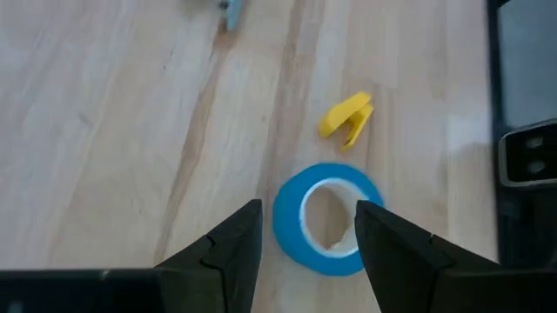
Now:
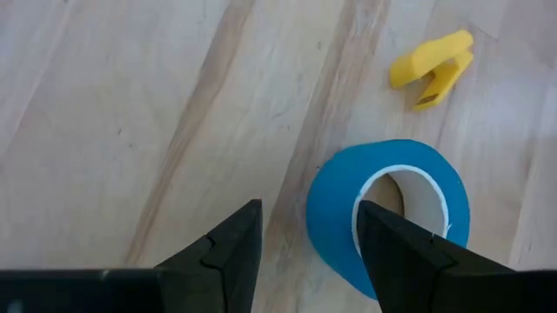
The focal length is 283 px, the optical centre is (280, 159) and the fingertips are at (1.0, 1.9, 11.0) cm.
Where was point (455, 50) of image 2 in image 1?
[358, 106]
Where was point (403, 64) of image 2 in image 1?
[324, 122]
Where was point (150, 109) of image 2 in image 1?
[151, 185]
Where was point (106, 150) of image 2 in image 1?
[124, 218]
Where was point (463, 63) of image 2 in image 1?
[366, 114]
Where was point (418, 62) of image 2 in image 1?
[332, 119]
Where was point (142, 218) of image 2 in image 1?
[155, 256]
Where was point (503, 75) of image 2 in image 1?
[408, 113]
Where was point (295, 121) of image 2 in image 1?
[253, 173]
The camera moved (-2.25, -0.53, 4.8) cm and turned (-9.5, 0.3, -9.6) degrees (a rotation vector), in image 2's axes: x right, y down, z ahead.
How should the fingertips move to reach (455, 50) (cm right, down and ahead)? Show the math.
Same point in image 1: (358, 106)
Lens distortion: small
Without the rotation = (358, 106) rotated by (9.5, -0.3, 9.6) degrees = (372, 70)
Shift in x = 372 − 455 = -83 px
Pixels from centre = 372 − 280 = 92 px
Depth = (focal length × move right − pixels from centre × move ahead) ÷ shift = (283 × (-2.25) − 92 × 4.8) ÷ (-83) = (-636.75 − 441.6) ÷ (-83) = -1078.35 ÷ (-83) = 13.0 cm
Right of the camera = (x − centre x) × depth ÷ focal length = (455 − 280) × 13.0 ÷ 283 = 8.0 cm
Down from the camera = (y − centre y) × depth ÷ focal length = (50 − 159) × 13.0 ÷ 283 = -5.0 cm
Offset = (right, down, depth) − fingertips = (8.0, -5.0, 13.0) − (1.0, 1.9, 11.0) = (7.0, -6.9, 2.0) cm
Would closing now pinch that exact spot? no
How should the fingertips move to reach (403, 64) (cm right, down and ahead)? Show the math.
Same point in image 1: (324, 122)
Lens distortion: small
Without the rotation = (324, 122) rotated by (9.5, -0.3, 9.6) degrees = (334, 81)
Shift in x = 334 − 403 = -69 px
Pixels from centre = 334 − 280 = 54 px
Depth = (focal length × move right − pixels from centre × move ahead) ÷ shift = (283 × (-2.25) − 54 × 4.8) ÷ (-69) = (-636.75 − 259.2) ÷ (-69) = -895.95 ÷ (-69) = 13.0 cm
Right of the camera = (x − centre x) × depth ÷ focal length = (403 − 280) × 13.0 ÷ 283 = 5.7 cm
Down from the camera = (y − centre y) × depth ÷ focal length = (64 − 159) × 13.0 ÷ 283 = -4.4 cm
Offset = (right, down, depth) − fingertips = (5.7, -4.4, 13.0) − (1.0, 1.9, 11.0) = (4.7, -6.3, 2.0) cm
Would closing now pinch that exact spot? no
